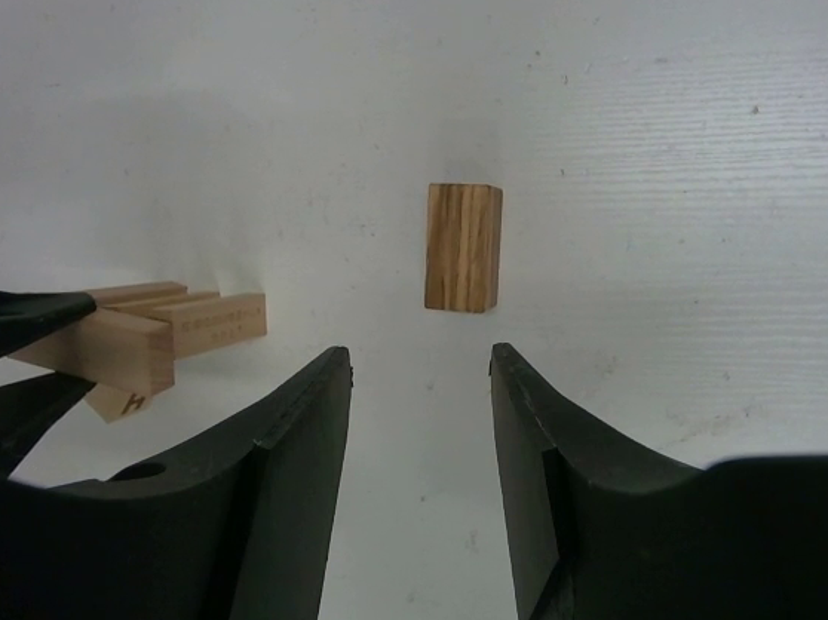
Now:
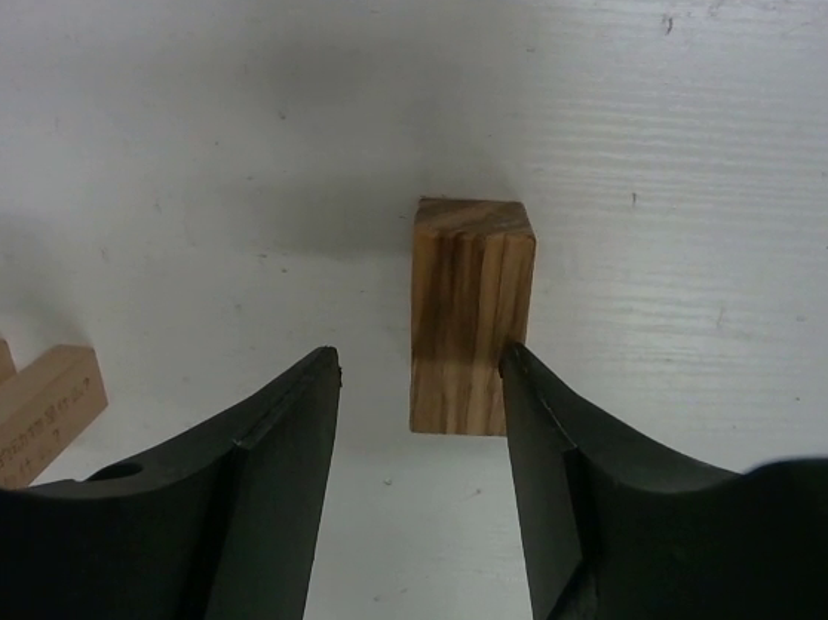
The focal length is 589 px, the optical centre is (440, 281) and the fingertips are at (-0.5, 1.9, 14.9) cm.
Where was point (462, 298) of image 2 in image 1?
[452, 220]
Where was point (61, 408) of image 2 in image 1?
[244, 315]
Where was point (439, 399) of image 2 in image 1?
[440, 283]
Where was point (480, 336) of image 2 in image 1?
[462, 242]
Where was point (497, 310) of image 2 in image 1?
[470, 225]
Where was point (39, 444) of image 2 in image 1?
[230, 327]
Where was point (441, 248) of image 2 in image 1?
[441, 191]
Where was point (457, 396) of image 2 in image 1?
[450, 281]
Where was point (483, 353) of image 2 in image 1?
[463, 253]
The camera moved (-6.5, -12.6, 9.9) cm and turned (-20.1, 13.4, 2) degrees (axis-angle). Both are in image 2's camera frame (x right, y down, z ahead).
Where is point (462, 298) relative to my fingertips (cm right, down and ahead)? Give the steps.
Match in image 1: (452, 220)
Lens distortion: small
Without the rotation = (452, 220) rotated by (20.1, -13.4, -2) degrees = (298, -10)
Parallax in y = -10 - 298 = -308 px
Pixels from centre = -10 - 281 = -291 px
Depth = (focal length * move down - pixels from centre * move ahead) / parallax = (589 * (-12.6) - (-291) * 9.9) / (-308) = (-7421.4 - (-2880.9)) / (-308) = -4540.5 / (-308) = 14.7 cm
Right of the camera = (x - centre x) * depth / focal length = (462 - 440) * 14.7 / 589 = 0.5 cm
Down from the camera = (y - centre y) * depth / focal length = (298 - 281) * 14.7 / 589 = 0.4 cm
From the fingertips = (right, down, depth) - fingertips = (0.5, 0.4, 14.7) - (-0.5, 1.9, 14.9) = (1.0, -1.5, -0.2) cm
Between the fingers? maybe
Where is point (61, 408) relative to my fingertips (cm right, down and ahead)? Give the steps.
Match in image 1: (244, 315)
Lens distortion: small
Without the rotation = (244, 315) rotated by (20.1, -13.4, -2) degrees = (58, 104)
Parallax in y = 104 - 408 = -304 px
Pixels from centre = 104 - 281 = -177 px
Depth = (focal length * move down - pixels from centre * move ahead) / parallax = (589 * (-12.6) - (-177) * 9.9) / (-304) = (-7421.4 - (-1752.3)) / (-304) = -5669.1 / (-304) = 18.6 cm
Right of the camera ≈ -12.1 cm
Down from the camera ≈ 4.1 cm
From the fingertips = (right, down, depth) - fingertips = (-12.1, 4.1, 18.6) - (-0.5, 1.9, 14.9) = (-11.6, 2.2, 3.7) cm
Between the fingers? no
